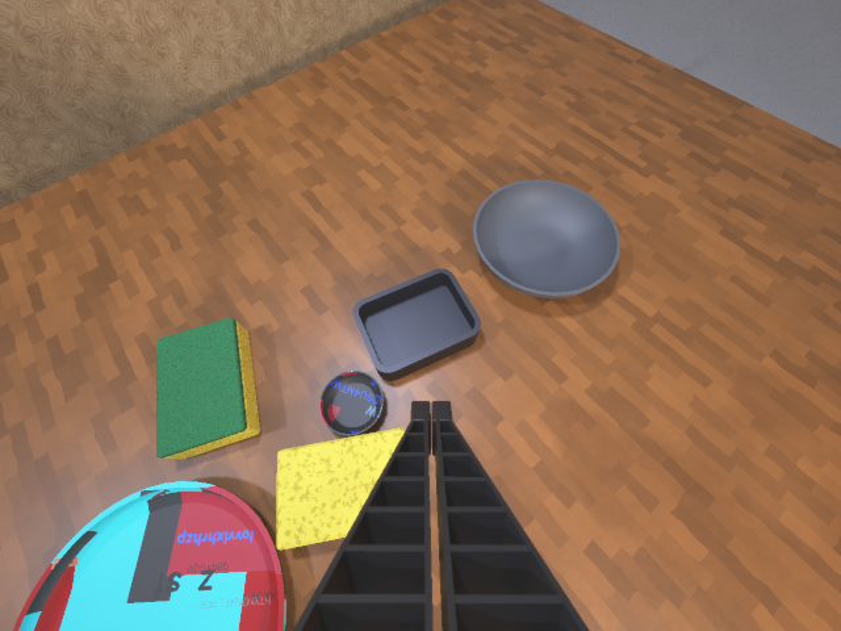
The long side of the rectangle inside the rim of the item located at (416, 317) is 86 millimeters.
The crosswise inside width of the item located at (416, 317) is 62 millimeters.
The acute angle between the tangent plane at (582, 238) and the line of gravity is 54°.
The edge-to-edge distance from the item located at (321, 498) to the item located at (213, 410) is 32 millimeters.
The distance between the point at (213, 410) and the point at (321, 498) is 105 millimeters.
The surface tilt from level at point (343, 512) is 0°.
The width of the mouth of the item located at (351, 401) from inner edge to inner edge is 48 millimeters.
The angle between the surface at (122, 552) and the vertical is 90°.
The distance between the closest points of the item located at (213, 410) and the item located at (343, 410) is 51 millimeters.
